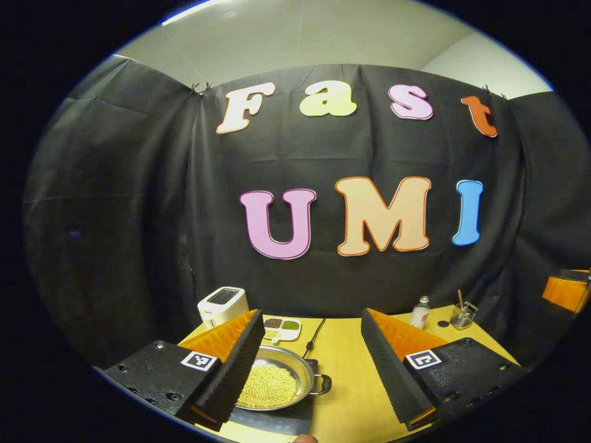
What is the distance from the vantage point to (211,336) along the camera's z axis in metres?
0.092

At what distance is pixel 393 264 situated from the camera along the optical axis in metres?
0.652

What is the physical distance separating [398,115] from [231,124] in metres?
0.718

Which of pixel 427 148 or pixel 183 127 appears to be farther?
pixel 183 127

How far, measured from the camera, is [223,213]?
31.20 inches

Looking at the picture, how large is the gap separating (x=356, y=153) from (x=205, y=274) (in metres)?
0.867

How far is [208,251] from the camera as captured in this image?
82.0 cm

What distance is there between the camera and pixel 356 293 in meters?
0.678

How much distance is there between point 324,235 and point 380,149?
1.384 feet

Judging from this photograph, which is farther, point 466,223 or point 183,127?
point 183,127

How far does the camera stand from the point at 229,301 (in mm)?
621

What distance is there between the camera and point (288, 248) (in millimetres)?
726

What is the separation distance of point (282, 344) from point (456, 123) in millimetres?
1209

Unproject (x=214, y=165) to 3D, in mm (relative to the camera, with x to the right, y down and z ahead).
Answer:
(-363, -279, 791)

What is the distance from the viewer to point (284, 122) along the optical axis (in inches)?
27.66

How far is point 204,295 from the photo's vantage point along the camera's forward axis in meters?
0.831

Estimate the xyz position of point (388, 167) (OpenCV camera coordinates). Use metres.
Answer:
(0.332, -0.229, 0.634)

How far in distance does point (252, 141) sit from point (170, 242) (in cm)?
60.4

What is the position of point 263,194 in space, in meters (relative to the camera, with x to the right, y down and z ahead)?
(-0.124, -0.116, 0.737)

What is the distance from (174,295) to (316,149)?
91.8 centimetres
